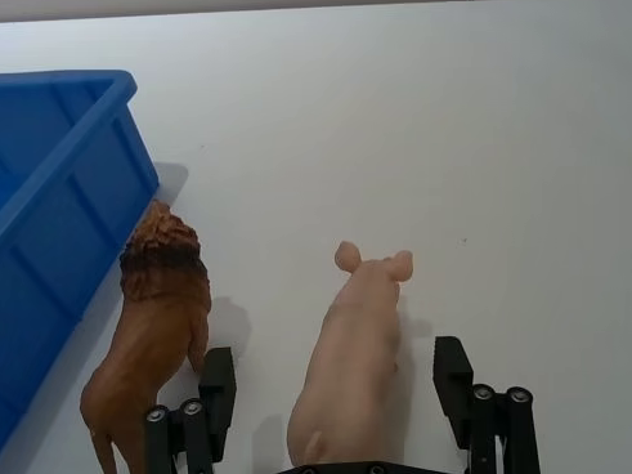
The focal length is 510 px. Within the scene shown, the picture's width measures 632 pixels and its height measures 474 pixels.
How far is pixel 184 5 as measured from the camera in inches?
20.29

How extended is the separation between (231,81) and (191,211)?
149mm

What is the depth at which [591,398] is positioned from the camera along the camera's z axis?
198 millimetres

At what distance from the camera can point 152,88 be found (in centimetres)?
41.6

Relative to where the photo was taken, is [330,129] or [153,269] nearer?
[153,269]

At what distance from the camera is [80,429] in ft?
0.707

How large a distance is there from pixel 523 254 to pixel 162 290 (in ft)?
0.558

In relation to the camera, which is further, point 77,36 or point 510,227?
point 77,36

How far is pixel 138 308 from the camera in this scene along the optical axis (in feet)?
0.603

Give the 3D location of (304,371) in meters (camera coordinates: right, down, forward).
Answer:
(-0.005, 0.059, 0.223)

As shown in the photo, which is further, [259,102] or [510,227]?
[259,102]

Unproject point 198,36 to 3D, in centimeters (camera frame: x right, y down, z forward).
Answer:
(-10.9, -18.7, 46.9)

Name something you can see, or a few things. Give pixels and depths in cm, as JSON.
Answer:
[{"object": "box", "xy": [14, 215], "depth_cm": 20.5}, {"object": "lion", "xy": [156, 331], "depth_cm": 18.0}, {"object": "pig", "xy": [354, 358], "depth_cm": 16.6}]

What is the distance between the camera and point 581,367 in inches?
8.15

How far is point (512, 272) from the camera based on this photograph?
0.242 m

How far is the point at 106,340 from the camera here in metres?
0.245

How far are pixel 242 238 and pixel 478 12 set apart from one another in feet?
0.971

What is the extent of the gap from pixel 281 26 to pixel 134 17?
0.172 meters
